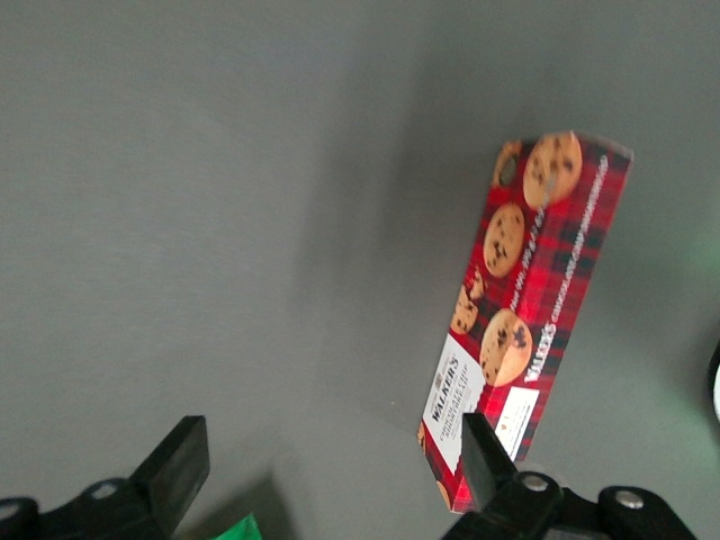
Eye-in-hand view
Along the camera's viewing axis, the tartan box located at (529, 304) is 239 millimeters out.
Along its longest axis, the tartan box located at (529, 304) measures 232 millimeters.
